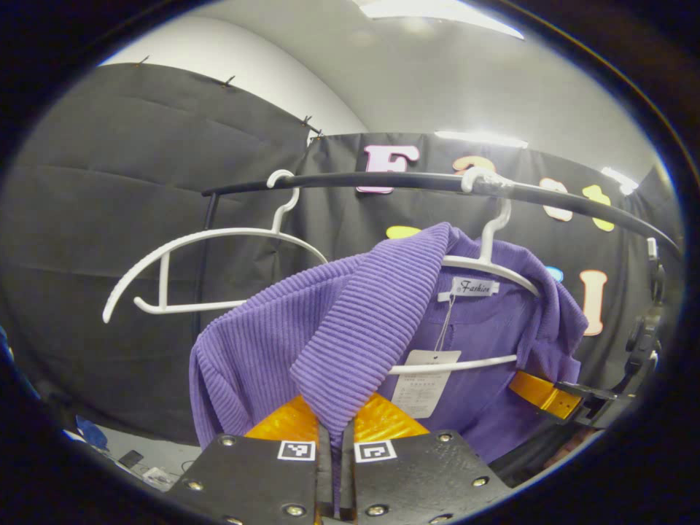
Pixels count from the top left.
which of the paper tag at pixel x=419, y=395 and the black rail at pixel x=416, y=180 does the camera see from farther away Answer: black rail
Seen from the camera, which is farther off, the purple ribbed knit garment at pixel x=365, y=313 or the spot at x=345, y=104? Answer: spot at x=345, y=104
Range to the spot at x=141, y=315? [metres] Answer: 0.605
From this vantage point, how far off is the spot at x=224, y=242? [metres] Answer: 0.868
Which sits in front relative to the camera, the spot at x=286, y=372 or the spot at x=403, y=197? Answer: spot at x=286, y=372
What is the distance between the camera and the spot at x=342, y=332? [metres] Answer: 0.106
